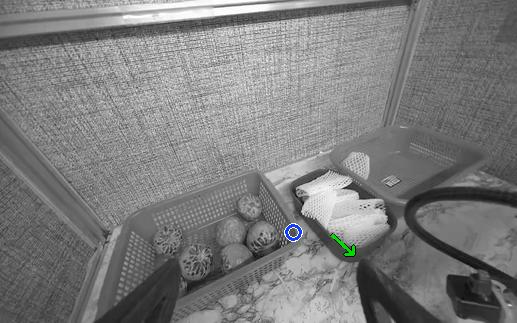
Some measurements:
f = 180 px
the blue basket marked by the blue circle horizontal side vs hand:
Right
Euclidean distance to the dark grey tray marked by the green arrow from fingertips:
34 cm
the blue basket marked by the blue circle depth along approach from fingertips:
19 cm
